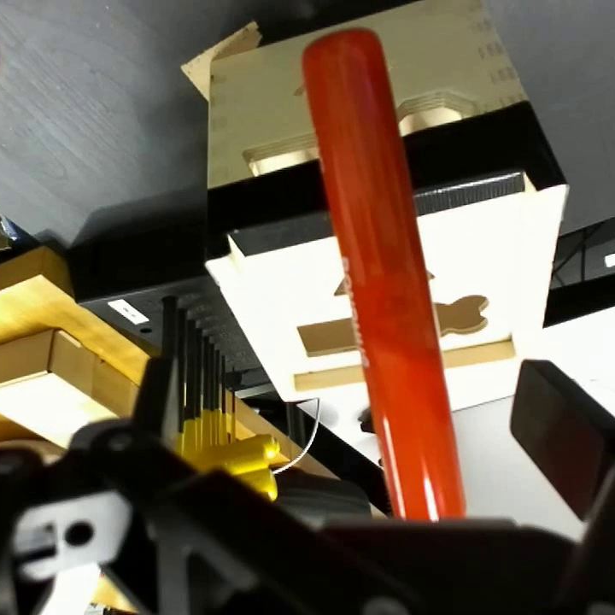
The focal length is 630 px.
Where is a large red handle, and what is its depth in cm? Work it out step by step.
Location: (351, 101)
Edges: (346, 284), (425, 268)
Size in pixels = sqrt((425 - 346)^2 + (284 - 268)^2) = 81 px
Actual size: about 1.9 cm
Depth = focal length * actual size / size in pixels = 630 * 1.9 / 81 = 14.8 cm
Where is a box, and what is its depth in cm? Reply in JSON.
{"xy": [43, 381], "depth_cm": 50.7}
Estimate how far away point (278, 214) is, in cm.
26.7
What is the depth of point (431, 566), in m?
0.09
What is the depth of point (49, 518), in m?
0.11
